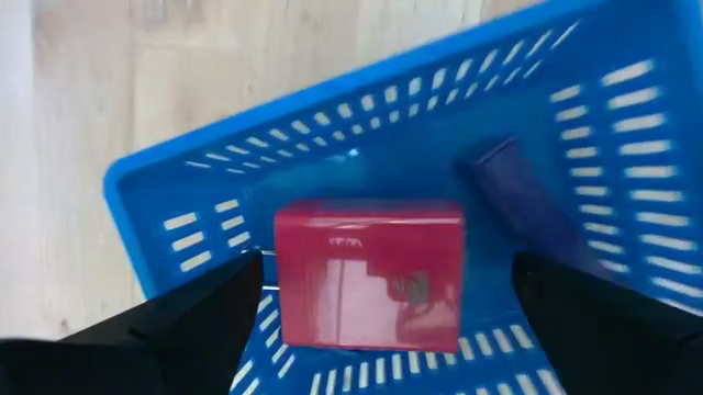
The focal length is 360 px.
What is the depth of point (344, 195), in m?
0.156
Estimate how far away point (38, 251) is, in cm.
17.9
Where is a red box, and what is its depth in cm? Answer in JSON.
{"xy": [369, 252], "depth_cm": 11.3}
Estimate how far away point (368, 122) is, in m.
0.130
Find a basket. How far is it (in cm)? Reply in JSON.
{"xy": [572, 76], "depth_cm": 12.5}
